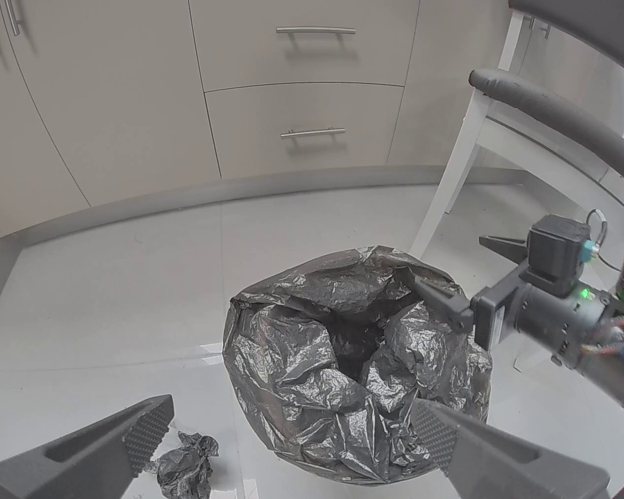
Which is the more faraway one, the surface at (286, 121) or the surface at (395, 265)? surface at (286, 121)
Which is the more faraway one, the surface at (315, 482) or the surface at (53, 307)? surface at (53, 307)
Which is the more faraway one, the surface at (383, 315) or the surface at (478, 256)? surface at (478, 256)
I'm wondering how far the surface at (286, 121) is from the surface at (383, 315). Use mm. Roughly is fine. 475
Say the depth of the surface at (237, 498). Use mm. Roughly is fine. 270
